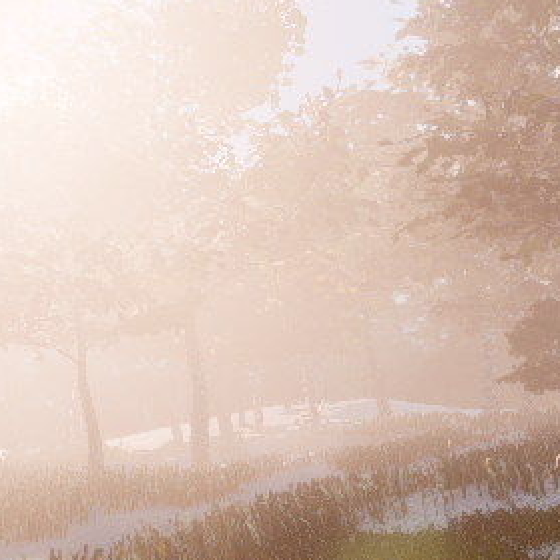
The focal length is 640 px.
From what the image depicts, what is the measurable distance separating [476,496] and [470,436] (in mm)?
25508

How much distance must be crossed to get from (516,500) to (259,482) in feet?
62.7

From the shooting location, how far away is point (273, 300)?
67222 millimetres

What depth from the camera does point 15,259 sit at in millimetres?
33205

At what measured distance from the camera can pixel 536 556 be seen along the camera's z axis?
11426 mm

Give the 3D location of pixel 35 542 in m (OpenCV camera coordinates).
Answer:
(-9.38, 10.08, 22.78)

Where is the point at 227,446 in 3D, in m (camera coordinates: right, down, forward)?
(-4.96, 15.55, 57.67)

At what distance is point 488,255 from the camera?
55.8 m

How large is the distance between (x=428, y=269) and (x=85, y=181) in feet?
98.0

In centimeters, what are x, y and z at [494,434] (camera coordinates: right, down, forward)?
(1388, 1036, 4284)

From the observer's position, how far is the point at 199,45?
4759 centimetres

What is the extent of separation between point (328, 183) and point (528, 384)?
747 inches

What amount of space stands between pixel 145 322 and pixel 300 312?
27480mm

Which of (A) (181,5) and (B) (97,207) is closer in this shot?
(B) (97,207)

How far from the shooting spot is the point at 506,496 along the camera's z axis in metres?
18.6

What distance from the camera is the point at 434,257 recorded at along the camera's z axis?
56.7m

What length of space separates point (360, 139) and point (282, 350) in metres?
23.5

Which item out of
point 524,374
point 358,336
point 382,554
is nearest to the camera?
point 382,554

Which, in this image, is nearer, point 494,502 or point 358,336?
point 494,502

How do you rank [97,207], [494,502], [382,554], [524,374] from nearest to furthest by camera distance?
[382,554], [494,502], [524,374], [97,207]

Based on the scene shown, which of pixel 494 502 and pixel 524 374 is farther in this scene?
pixel 524 374

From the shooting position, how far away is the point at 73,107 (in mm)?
45606

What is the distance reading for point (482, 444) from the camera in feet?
134
